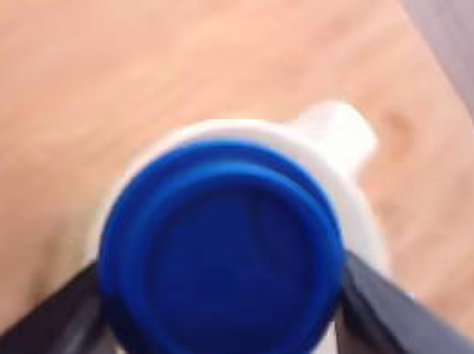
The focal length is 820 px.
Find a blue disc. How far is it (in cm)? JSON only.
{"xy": [221, 253], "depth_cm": 11.7}
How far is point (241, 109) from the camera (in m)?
0.31
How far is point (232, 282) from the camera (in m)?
0.12
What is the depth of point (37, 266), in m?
0.27
